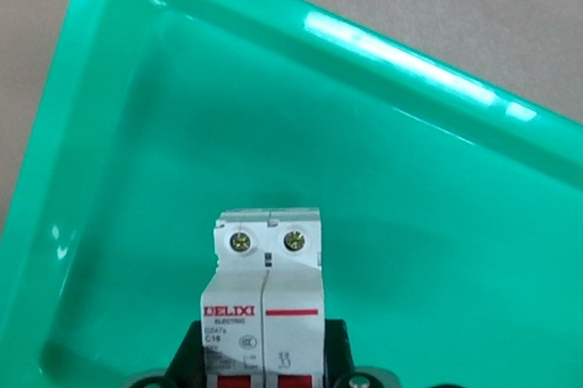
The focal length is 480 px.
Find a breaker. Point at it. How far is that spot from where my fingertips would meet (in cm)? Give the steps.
Where the fingertips would meet: at (267, 345), depth ≈ 16.4 cm
Breaker: at (261, 317), depth ≈ 13.7 cm
Ahead = object depth - fingertip depth = 13.7 - 16.4 = -2.7 cm
Right of the fingertips ≈ 0.0 cm
Down from the fingertips ≈ -1.8 cm
Distance = sqrt(ahead^2 + right^2 + down^2) = sqrt((-2.7)^2 + 0.0^2 + (-1.8)^2) = 3.2 cm
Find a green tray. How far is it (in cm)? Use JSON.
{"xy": [508, 246], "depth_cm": 22.5}
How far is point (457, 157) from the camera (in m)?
0.22
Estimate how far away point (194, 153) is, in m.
0.23
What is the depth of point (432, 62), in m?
0.18
